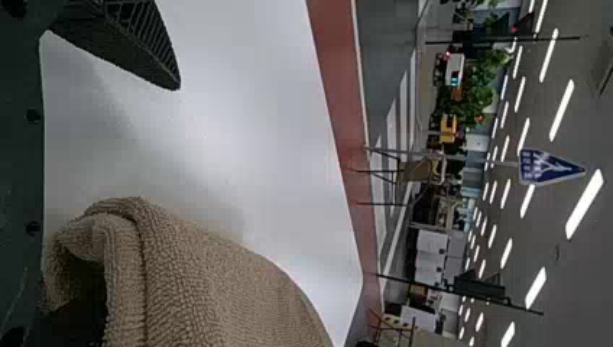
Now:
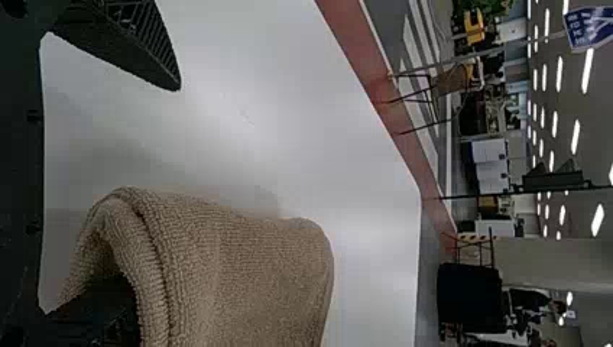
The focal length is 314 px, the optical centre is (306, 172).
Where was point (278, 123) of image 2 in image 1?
[252, 202]
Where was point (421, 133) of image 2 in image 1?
[377, 209]
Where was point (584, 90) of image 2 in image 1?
[522, 215]
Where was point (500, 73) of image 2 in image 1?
[459, 175]
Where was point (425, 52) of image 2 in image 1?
[402, 137]
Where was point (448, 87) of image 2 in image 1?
[413, 175]
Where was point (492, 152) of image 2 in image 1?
[434, 245]
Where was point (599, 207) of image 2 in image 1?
[511, 324]
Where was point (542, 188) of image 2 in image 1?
[469, 293]
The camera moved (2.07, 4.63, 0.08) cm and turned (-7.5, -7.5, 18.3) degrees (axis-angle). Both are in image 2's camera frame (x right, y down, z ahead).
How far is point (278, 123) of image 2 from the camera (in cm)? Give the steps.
Match in image 1: (252, 202)
Lens distortion: small
Without the rotation = (252, 202) rotated by (7.5, 7.5, -18.3) degrees = (299, 170)
Disparity in y = 170 − 123 = 47 px
Pixels from centre = 170 − 172 = -2 px
Depth = (focal length × move down − pixels from centre × move ahead) ÷ disparity = (314 × 4.63 − (-2) × 0.08) ÷ 47 = (1453.82 − (-0.16)) ÷ 47 = 1453.98 ÷ 47 = 30.9 cm
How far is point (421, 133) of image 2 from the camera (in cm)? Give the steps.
Match in image 1: (377, 209)
Lens distortion: small
Without the rotation = (377, 209) rotated by (7.5, 7.5, -18.3) degrees = (423, 137)
Disparity in y = 137 − 133 = 4 px, too small to triangulate
Estimated depth ≈ 428.8 cm
